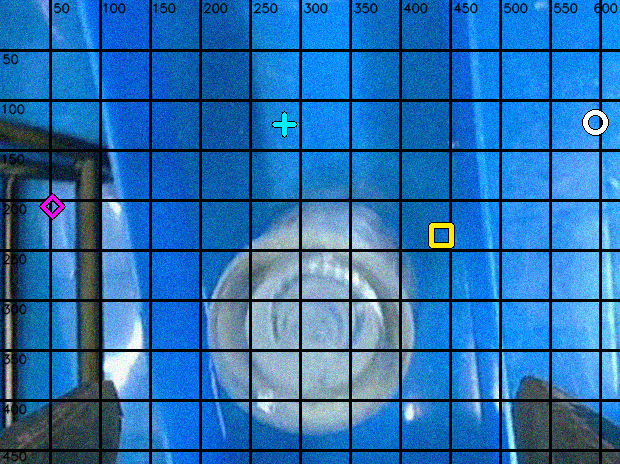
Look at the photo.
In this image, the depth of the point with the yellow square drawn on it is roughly 226 millimetres.
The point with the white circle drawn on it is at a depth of 218 millimetres.
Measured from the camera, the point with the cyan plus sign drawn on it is 225 millimetres away.
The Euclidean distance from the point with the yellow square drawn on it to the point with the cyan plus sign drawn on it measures 55 millimetres.
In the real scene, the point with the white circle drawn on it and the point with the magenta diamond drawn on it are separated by 158 millimetres, point to point.
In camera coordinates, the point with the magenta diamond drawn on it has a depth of 235 millimetres.
